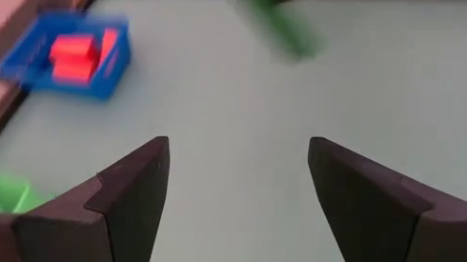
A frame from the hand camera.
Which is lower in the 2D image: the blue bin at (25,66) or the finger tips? The finger tips
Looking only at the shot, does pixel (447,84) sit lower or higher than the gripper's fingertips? Higher
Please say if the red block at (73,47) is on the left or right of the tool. Left
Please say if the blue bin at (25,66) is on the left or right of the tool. Left
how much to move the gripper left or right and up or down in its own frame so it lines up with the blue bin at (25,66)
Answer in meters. Left: 0.273 m and down: 0.045 m
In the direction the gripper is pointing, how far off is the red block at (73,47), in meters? 0.337 m
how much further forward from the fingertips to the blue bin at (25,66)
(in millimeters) 323 mm
